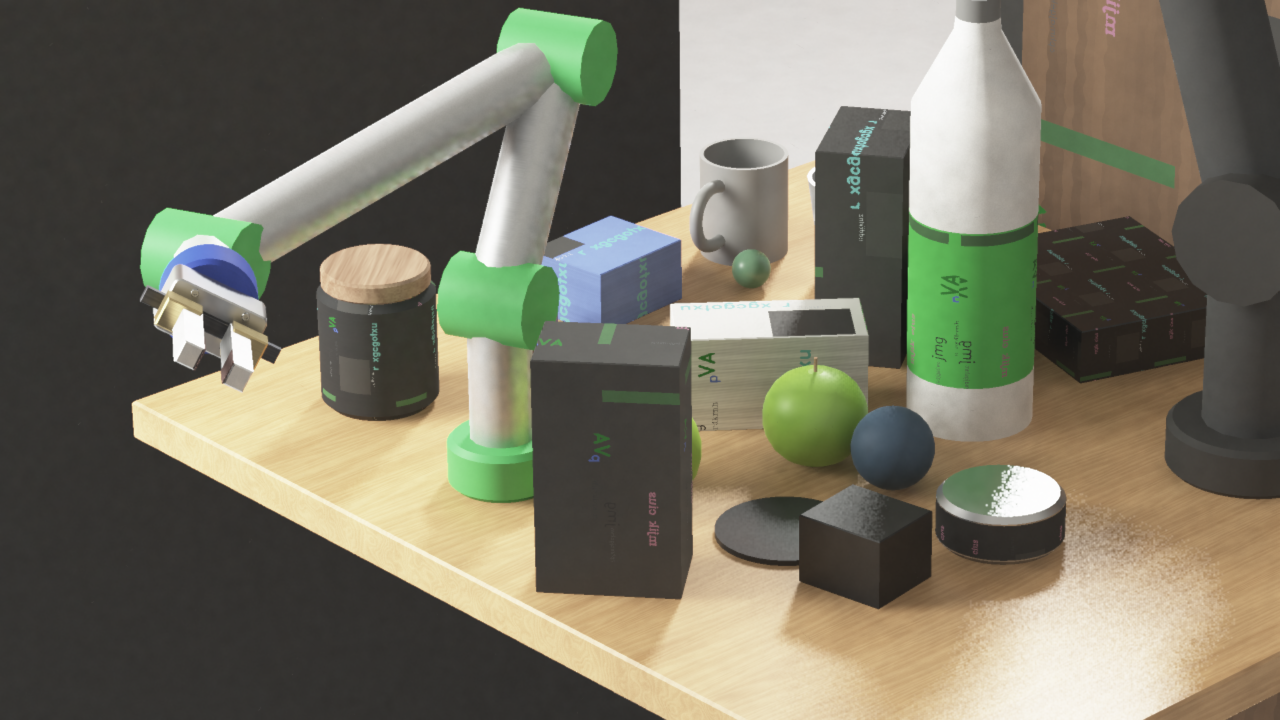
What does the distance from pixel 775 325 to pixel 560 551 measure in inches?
11.95

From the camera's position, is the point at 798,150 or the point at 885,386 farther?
the point at 798,150

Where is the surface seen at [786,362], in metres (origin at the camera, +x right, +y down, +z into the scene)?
(0.101, 0.002, 2.884)

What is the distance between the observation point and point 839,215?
2956mm

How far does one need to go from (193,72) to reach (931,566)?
0.79 m

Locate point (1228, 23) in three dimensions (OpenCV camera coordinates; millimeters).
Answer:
(380, -217, 2702)

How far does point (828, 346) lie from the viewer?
2881 mm

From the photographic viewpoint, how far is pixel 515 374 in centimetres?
278.1

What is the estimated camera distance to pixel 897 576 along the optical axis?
266.5cm

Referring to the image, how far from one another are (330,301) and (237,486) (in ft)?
0.47

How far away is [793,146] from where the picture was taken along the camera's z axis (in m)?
5.22

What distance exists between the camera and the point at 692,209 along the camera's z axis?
3.13 meters

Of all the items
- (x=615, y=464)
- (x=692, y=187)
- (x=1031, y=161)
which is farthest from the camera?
(x=692, y=187)

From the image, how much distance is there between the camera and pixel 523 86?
2762mm

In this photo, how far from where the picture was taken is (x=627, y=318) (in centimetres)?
307.1

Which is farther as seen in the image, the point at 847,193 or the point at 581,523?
the point at 847,193

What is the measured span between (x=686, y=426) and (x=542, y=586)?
5.51 inches
